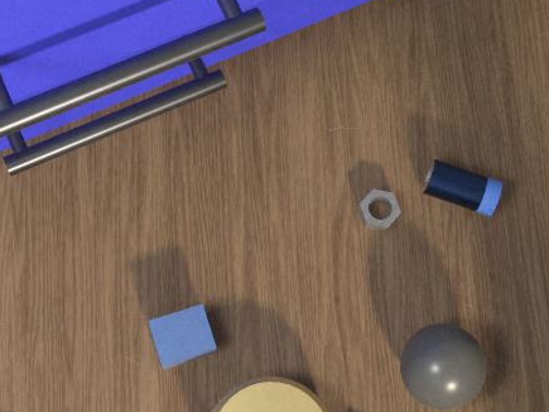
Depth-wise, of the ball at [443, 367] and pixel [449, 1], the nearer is the ball at [443, 367].
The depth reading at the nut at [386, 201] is 33.8 in.
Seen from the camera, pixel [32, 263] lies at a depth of 32.9 in.
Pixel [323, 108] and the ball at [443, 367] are 8.4 in apart.
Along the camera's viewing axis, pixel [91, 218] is 33.4 in out.
